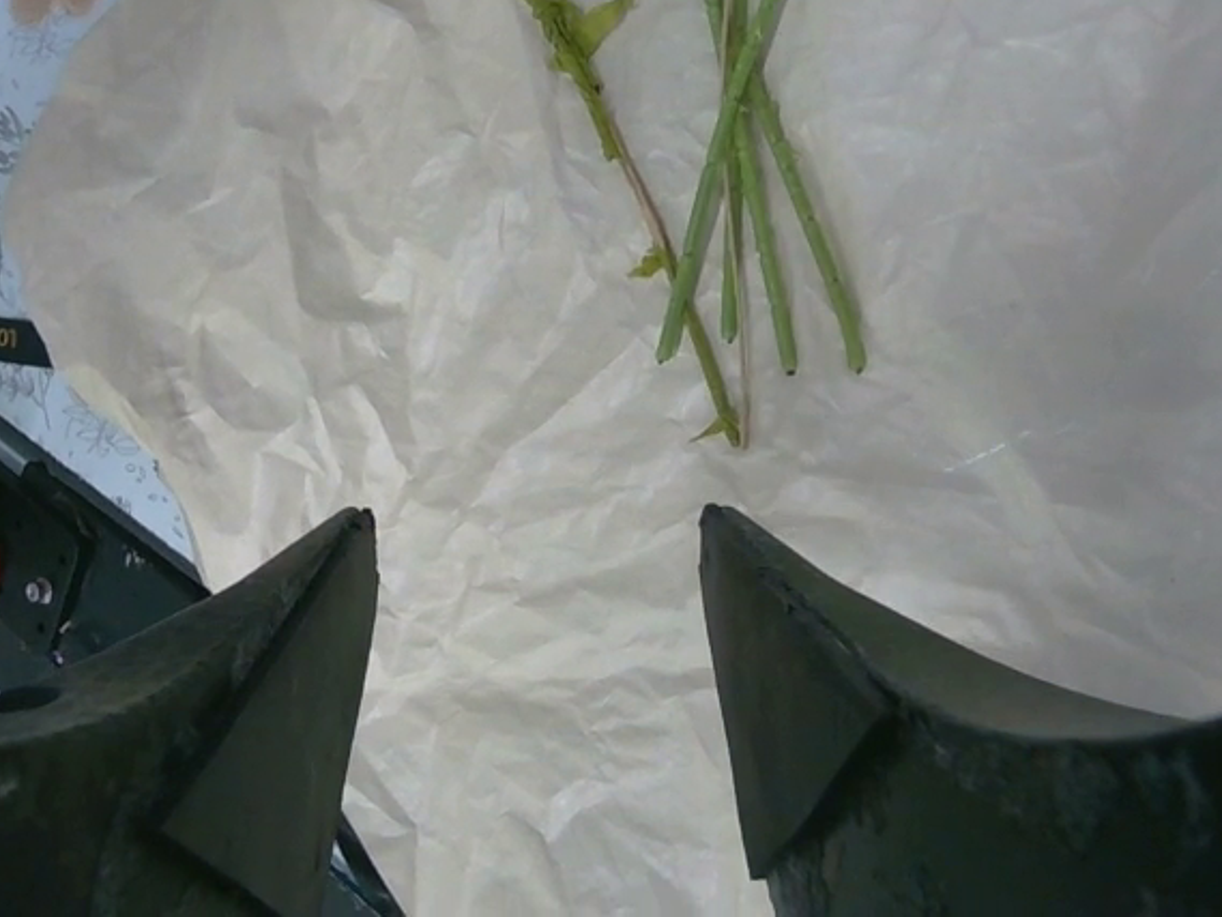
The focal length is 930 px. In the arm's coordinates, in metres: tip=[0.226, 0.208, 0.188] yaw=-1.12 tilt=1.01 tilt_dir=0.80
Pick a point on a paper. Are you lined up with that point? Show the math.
Paper: at (1104, 74)
Spot straight below the gripper: (801, 489)
Offset right in the image ≈ 0.090 m
Offset up in the image ≈ 0.122 m
Image right, in the arm's axes = (cos(yaw), sin(yaw)) = (cos(-1.12), sin(-1.12)) = (0.436, -0.900)
Image up, in the arm's axes = (-sin(yaw), cos(yaw)) = (0.900, 0.436)
Move = offset right × image right + offset up × image up = 0.090 × (0.436, -0.900) + 0.122 × (0.900, 0.436) = (0.149, -0.028) m
Target = tip + move = (0.226, 0.208) + (0.149, -0.028) = (0.375, 0.180) m
Distance to move = √(0.149² + (-0.028)²) = 0.152 m
Lined up (within 0.02 m)? 0.152 ≥ 0.02, so no
